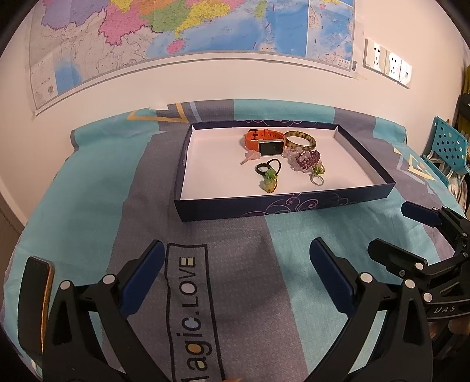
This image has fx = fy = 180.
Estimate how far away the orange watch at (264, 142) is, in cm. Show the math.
Actual size ≈ 6.1 cm
Endpoints: (244, 142), (284, 142)
Apparent size = 284 − 244 = 40 px
Depth = focal length × actual size ÷ apparent size = 180 × 6.1 ÷ 40 = 27.4 cm
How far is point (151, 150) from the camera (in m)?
0.28
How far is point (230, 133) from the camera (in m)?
0.31
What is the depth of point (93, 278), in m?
0.12
